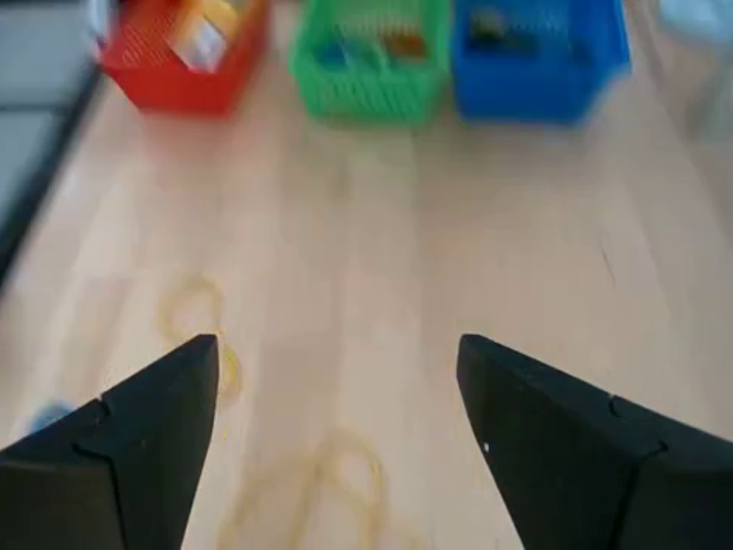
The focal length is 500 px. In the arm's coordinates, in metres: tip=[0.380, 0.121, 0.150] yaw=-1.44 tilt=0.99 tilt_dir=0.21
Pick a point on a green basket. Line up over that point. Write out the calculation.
Green basket: pixel (393, 93)
Spot straight below the gripper: (361, 504)
Gap right in the picture ≈ 0.045 m
Gap up in the picture ≈ 0.270 m
Picture right, in the arm's axes = (cos(yaw), sin(yaw)) = (cos(-1.44), sin(-1.44)) = (0.130, -0.991)
Picture up, in the arm's axes = (-sin(yaw), cos(yaw)) = (0.991, 0.130)
Move = gap right × picture right + gap up × picture up = 0.045 × (0.130, -0.991) + 0.270 × (0.991, 0.130) = (0.273, -0.009) m
Target = tip + move = (0.380, 0.121) + (0.273, -0.009) = (0.653, 0.112) m
Length of the move = √(0.273² + (-0.009)²) = 0.273 m
Already lined up (within 0.02 m)? 0.273 ≥ 0.02, so no
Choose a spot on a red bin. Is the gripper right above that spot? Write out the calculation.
Red bin: pixel (162, 84)
Spot straight below the gripper: (361, 504)
Gap right in the picture ≈ -0.137 m
Gap up in the picture ≈ 0.313 m
Picture right, in the arm's axes = (cos(yaw), sin(yaw)) = (cos(-1.44), sin(-1.44)) = (0.130, -0.991)
Picture up, in the arm's axes = (-sin(yaw), cos(yaw)) = (0.991, 0.130)
Move = gap right × picture right + gap up × picture up = -0.137 × (0.130, -0.991) + 0.313 × (0.991, 0.130) = (0.292, 0.176) m
Target = tip + move = (0.380, 0.121) + (0.292, 0.176) = (0.672, 0.297) m
Length of the move = √(0.292² + 0.176²) = 0.341 m
Lined up (within 0.02 m)? 0.341 ≥ 0.02, so no
